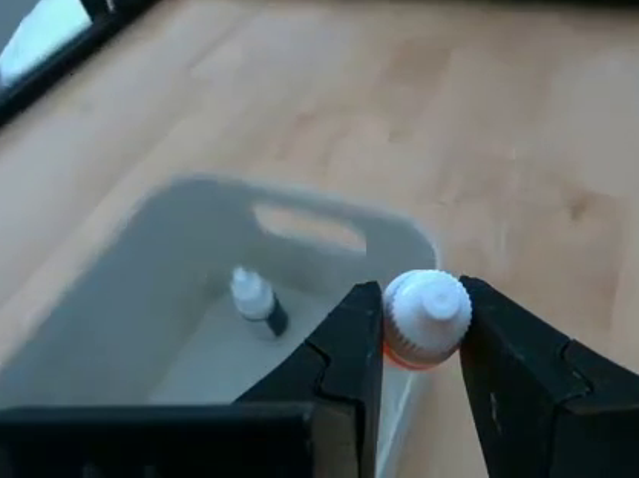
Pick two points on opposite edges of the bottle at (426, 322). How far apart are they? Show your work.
Actual size ≈ 1.7 cm
Edges: (426, 270), (426, 368)
Size in pixels = 368 − 270 = 98 px
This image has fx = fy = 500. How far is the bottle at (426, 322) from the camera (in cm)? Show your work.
Distance from the camera = focal length × actual size ÷ size in pixels = 500 × 1.7 ÷ 98 = 8.7 cm
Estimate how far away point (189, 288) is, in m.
0.259
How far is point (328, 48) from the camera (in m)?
0.439
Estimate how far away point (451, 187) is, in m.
0.311
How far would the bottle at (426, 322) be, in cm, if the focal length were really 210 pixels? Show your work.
Distance from the camera = focal length × actual size ÷ size in pixels = 210 × 1.7 ÷ 98 = 3.6 cm
